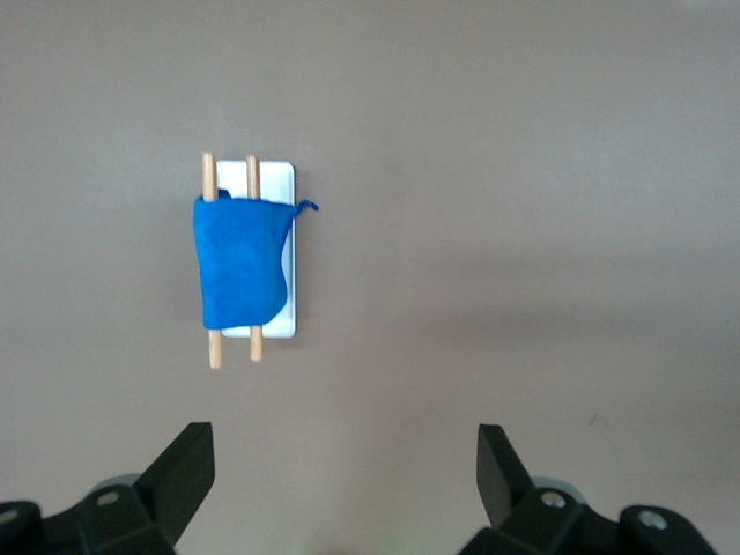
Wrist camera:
<question>How far into the scene is pixel x=176, y=206, counting from the camera (inches)? Reply in plain English.</question>
<answer>It's about 24.1 inches away.</answer>
<question>Give me the range from the camera to pixel x=534, y=537. Answer in inches. Reply in plain English.</question>
<answer>The depth is 3.7 inches.</answer>
<question>Estimate how far from the lens the towel seen at x=239, y=261 is. Answer in inches. Reply in plain English.</question>
<answer>I'd estimate 19.8 inches.</answer>
<question>Which is nearer to us in this shot, pixel x=51, y=444 or pixel x=275, y=17? Reply in plain English.</question>
<answer>That would be pixel x=275, y=17.</answer>
<question>Tell me how far into the scene pixel x=671, y=65 sits, measured from the camera. Answer in inches. Reply in plain English.</question>
<answer>Looks like 23.2 inches.</answer>
<question>From where the camera stands, is pixel x=491, y=446 or pixel x=372, y=342 closer? Reply in plain English.</question>
<answer>Pixel x=491, y=446 is nearer.</answer>
